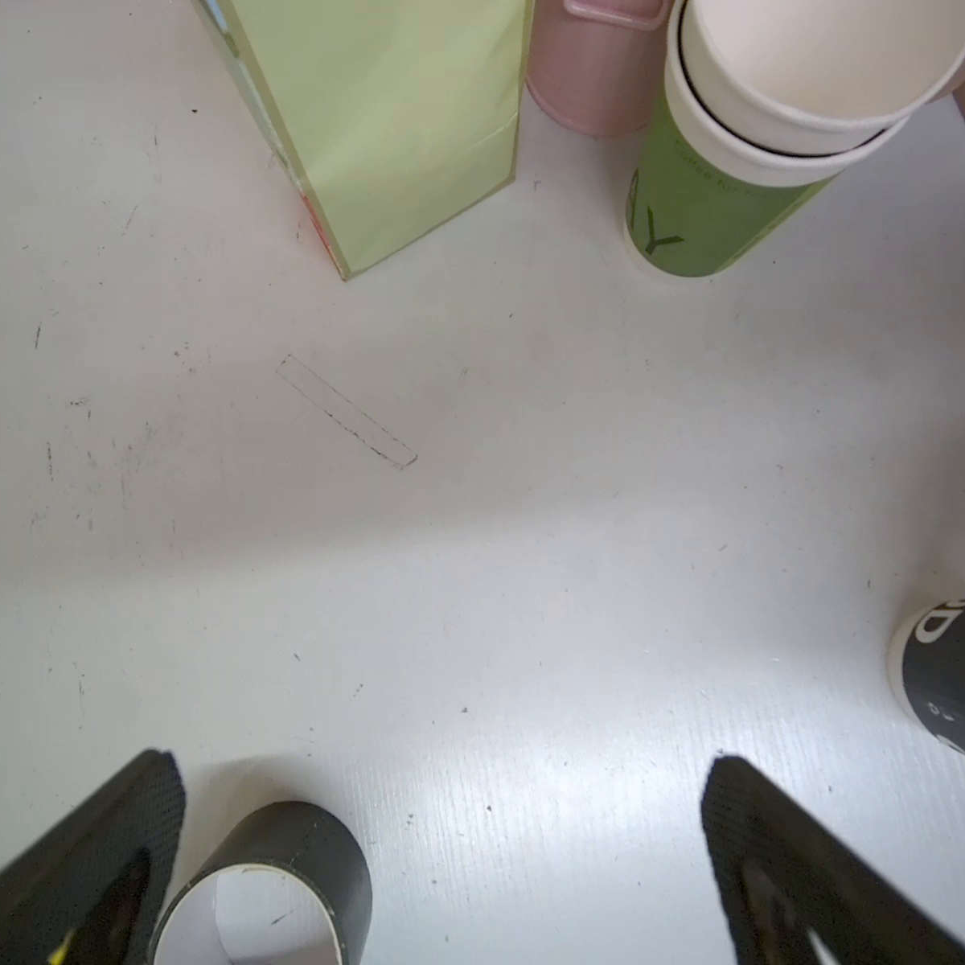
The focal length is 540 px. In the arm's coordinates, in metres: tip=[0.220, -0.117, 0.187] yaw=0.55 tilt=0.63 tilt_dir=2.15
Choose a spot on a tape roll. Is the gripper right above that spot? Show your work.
Tape roll: pixel (292, 849)
Spot straight below the gripper: (446, 654)
Offset right in the image ≈ -0.068 m
Offset up in the image ≈ -0.072 m
Image right, in the arm's axes = (cos(yaw), sin(yaw)) = (cos(0.55), sin(0.55)) = (0.853, 0.523)
Image up, in the arm's axes = (-sin(yaw), cos(yaw)) = (-0.523, 0.853)
Move = offset right * image right + offset up * image up = -0.068 * (0.853, 0.523) + (-0.072) * (-0.523, 0.853) = (-0.020, -0.097) m
Target = tip + move = (0.220, -0.117) + (-0.020, -0.097) = (0.200, -0.214) m
Distance to move = sqrt((-0.020)^2 + (-0.097)^2) = 0.099 m
Lined up (within 0.02 m)? 0.099 >= 0.02, so no
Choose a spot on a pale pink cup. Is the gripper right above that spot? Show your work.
Pale pink cup: pixel (597, 42)
Spot straight below the gripper: (446, 654)
Offset right in the image ≈ 0.073 m
Offset up in the image ≈ 0.264 m
Image right, in the arm's axes = (cos(yaw), sin(yaw)) = (cos(0.55), sin(0.55)) = (0.853, 0.523)
Image up, in the arm's axes = (-sin(yaw), cos(yaw)) = (-0.523, 0.853)
Move = offset right * image right + offset up * image up = 0.073 * (0.853, 0.523) + 0.264 * (-0.523, 0.853) = (-0.076, 0.263) m
Target = tip + move = (0.220, -0.117) + (-0.076, 0.263) = (0.144, 0.146) m
Distance to move = sqrt((-0.076)^2 + 0.263^2) = 0.274 m
Lined up (within 0.02 m)? 0.274 >= 0.02, so no
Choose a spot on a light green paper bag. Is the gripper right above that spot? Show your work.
Light green paper bag: pixel (377, 85)
Spot straight below the gripper: (446, 654)
Offset right in the image ≈ -0.023 m
Offset up in the image ≈ 0.202 m
Image right, in the arm's axes = (cos(yaw), sin(yaw)) = (cos(0.55), sin(0.55)) = (0.853, 0.523)
Image up, in the arm's axes = (-sin(yaw), cos(yaw)) = (-0.523, 0.853)
Move = offset right * image right + offset up * image up = -0.023 * (0.853, 0.523) + 0.202 * (-0.523, 0.853) = (-0.125, 0.160) m
Target = tip + move = (0.220, -0.117) + (-0.125, 0.160) = (0.095, 0.043) m
Distance to move = sqrt((-0.125)^2 + 0.160^2) = 0.203 m
Lined up (within 0.02 m)? 0.203 >= 0.02, so no
